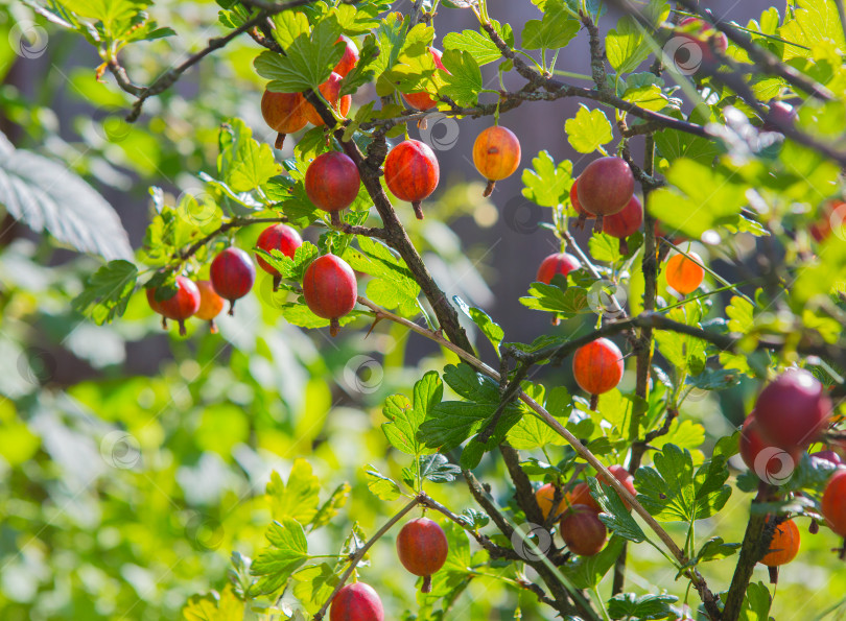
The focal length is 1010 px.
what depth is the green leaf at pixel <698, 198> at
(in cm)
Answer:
approximately 22.7 cm
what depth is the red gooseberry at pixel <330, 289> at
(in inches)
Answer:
approximately 12.7 in
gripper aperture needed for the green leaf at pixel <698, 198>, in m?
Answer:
approximately 0.022 m
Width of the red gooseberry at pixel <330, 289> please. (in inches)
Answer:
approximately 0.7 in
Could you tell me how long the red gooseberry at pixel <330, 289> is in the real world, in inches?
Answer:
approximately 1.0 in
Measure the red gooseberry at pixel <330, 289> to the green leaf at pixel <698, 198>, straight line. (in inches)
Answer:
approximately 5.3 in
